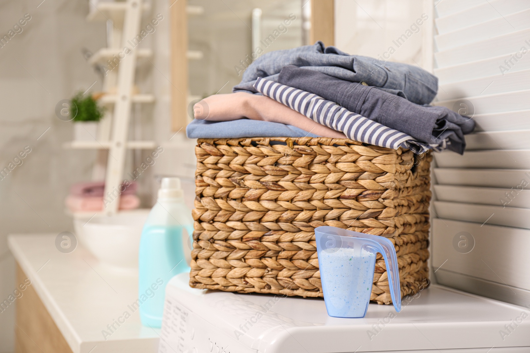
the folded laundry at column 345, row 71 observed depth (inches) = 41.3
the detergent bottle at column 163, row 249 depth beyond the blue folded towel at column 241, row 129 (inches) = 8.7
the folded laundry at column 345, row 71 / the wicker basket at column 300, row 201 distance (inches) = 7.8
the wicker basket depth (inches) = 41.5
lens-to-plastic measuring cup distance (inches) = 37.9
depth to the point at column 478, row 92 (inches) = 46.0
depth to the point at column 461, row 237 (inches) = 47.7
